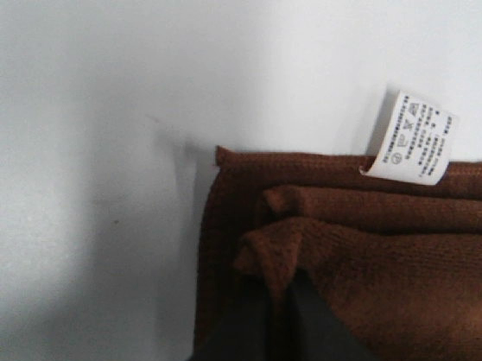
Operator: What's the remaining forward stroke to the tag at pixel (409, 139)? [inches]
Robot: 1.2 inches
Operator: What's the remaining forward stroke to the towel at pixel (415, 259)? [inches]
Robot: 0.4 inches
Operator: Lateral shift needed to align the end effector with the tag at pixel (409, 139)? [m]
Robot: 0.044 meters right
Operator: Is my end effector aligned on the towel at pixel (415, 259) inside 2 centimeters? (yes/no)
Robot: No
